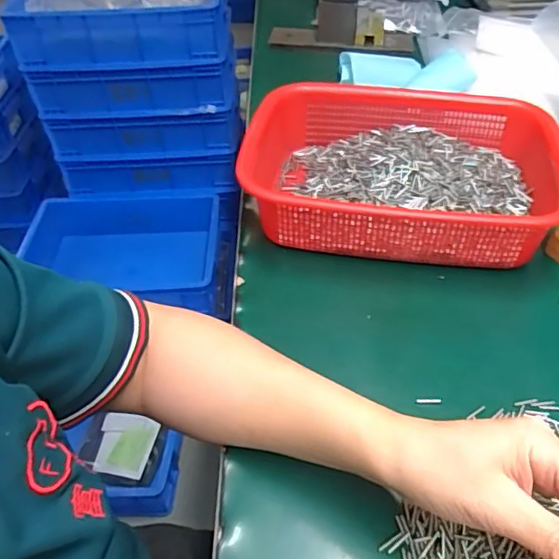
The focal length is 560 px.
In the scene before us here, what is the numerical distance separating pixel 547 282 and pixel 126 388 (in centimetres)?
35.9

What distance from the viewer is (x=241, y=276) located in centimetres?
49.2

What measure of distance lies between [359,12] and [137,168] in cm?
67.1

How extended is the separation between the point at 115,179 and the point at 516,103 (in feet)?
3.14

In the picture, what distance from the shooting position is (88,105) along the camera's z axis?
1.16 m

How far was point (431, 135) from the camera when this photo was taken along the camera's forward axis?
58.0 centimetres

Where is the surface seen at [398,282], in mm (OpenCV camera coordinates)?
(104, 2, 482)

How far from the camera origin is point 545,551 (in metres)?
0.24

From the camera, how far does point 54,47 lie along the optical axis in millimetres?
1071

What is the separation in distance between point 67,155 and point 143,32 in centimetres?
33.2

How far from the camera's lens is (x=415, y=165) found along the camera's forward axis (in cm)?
52.1

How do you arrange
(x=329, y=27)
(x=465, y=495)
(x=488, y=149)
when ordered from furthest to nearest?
(x=329, y=27)
(x=488, y=149)
(x=465, y=495)

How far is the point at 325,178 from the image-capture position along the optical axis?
0.56 m

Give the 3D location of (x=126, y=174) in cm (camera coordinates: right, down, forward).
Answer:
(-34.6, -23.7, 127.8)

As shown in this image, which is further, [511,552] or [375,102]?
[375,102]

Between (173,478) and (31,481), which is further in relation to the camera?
(173,478)

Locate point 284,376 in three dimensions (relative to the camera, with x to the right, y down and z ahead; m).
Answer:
(0.003, 0.059, 0.342)

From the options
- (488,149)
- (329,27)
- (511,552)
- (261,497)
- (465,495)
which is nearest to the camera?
(465,495)

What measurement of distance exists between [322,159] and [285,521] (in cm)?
37.2

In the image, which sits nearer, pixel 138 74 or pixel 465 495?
pixel 465 495

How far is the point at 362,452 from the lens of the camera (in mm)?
296

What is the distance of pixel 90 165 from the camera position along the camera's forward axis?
49.69 inches

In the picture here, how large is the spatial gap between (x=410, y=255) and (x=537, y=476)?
25.7cm
